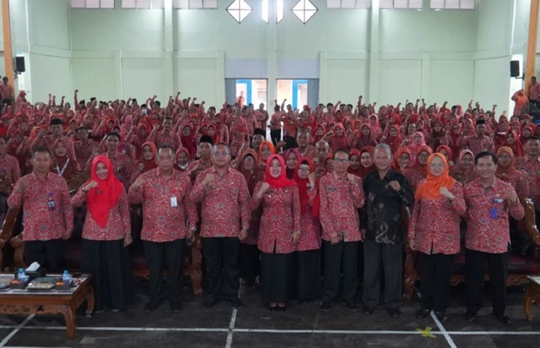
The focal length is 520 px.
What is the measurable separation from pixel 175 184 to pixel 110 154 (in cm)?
200

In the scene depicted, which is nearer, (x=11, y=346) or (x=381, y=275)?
(x=11, y=346)

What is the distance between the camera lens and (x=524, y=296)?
193 inches

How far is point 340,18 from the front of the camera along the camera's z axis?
763 inches

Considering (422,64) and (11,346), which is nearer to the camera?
(11,346)

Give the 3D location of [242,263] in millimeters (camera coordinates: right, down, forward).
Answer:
(-279, 904, 5250)

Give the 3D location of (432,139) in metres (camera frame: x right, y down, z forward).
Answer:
(3.01, -0.63, 9.59)

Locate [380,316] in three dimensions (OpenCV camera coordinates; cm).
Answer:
(99, 126, 459)

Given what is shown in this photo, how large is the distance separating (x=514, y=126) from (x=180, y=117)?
20.5 feet

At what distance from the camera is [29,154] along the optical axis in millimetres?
7617

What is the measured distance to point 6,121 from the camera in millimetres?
9984

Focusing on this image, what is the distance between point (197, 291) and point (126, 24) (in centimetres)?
1641

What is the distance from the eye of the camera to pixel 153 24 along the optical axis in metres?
19.3

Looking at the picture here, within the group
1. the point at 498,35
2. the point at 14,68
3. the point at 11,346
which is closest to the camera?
the point at 11,346

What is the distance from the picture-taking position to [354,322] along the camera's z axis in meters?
4.47

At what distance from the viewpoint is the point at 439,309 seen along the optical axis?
4.54 metres

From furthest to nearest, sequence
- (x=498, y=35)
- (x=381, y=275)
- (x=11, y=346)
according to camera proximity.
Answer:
1. (x=498, y=35)
2. (x=381, y=275)
3. (x=11, y=346)

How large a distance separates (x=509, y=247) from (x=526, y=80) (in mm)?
12606

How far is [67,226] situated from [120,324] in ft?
3.24

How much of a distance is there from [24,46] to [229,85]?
720 cm

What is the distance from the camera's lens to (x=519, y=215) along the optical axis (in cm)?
429

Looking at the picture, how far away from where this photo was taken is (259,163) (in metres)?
5.61

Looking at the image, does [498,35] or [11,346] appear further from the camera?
[498,35]
